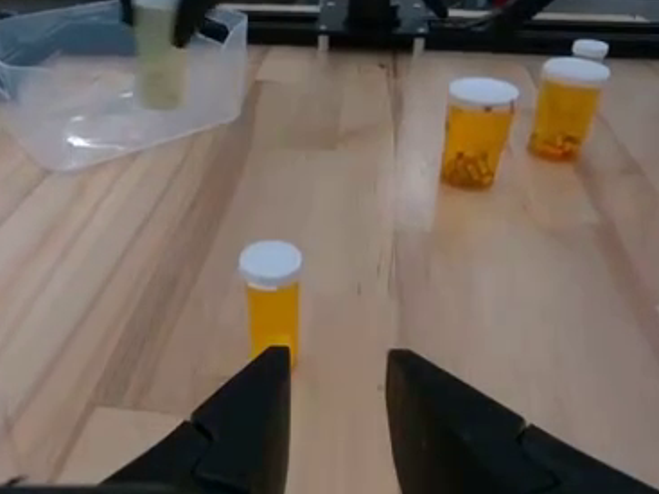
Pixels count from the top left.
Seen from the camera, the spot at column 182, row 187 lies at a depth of 420 mm.
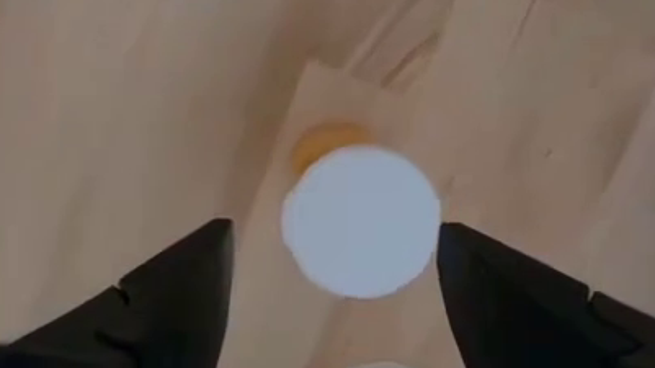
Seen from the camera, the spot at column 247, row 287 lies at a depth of 231 mm.
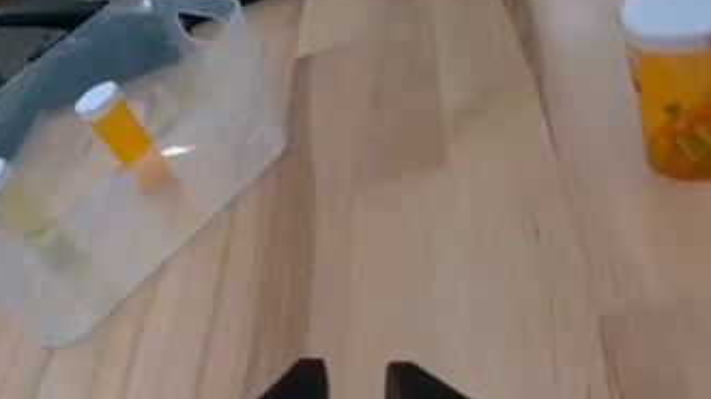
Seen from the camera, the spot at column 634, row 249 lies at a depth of 265 mm.
